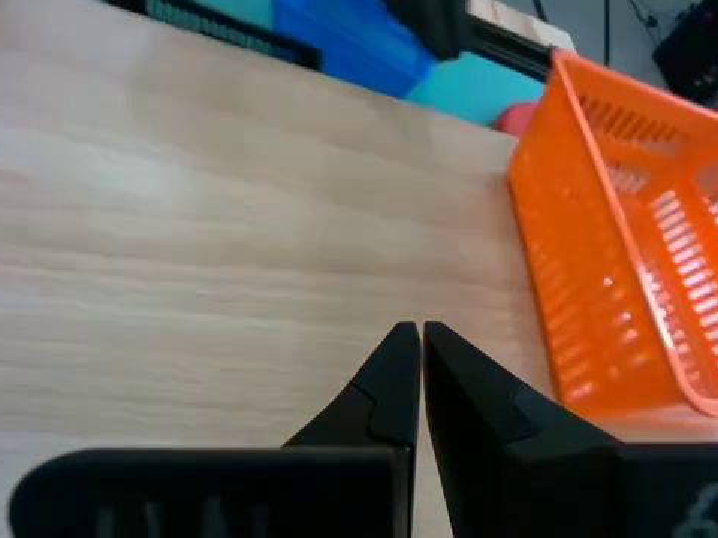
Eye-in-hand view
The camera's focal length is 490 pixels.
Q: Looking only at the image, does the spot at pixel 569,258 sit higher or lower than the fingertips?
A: In the image, the spot at pixel 569,258 appears higher than the fingertips.
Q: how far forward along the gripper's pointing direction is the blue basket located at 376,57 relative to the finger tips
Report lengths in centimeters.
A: Around 36.4 centimeters to go.
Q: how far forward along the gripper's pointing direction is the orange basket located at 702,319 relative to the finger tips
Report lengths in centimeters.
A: Around 11.4 centimeters to go.
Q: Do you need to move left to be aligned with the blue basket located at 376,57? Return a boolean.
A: True
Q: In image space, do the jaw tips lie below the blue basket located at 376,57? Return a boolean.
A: True.
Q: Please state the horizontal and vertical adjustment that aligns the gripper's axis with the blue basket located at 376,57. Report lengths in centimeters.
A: The sideways and vertical offset from the gripper's axis to the blue basket located at 376,57 is 1.9 centimeters left and 7.8 centimeters up.
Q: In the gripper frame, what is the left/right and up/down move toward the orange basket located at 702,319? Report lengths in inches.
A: It's 5.6 inches right and 1.9 inches down in the gripper's frame.
